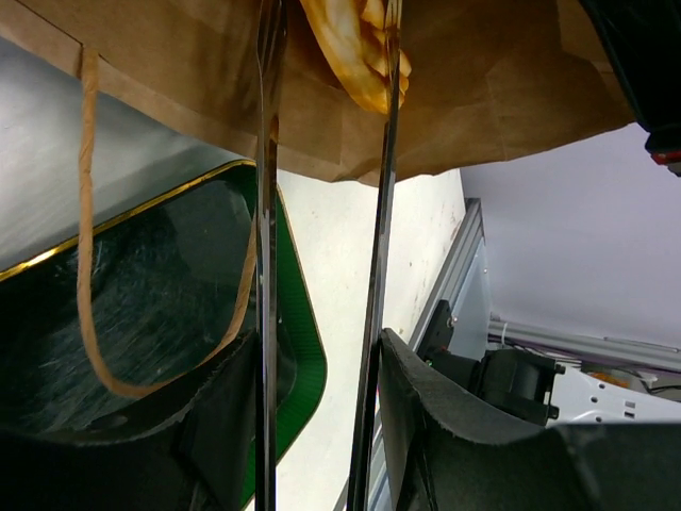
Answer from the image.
1. How far does the paper bag located at (497, 93) lie from the point of view of this shot? Roughly is fine.
19 cm
2. Right or left: which way to slide the gripper toward the paper bag located at (497, 93)?
Right
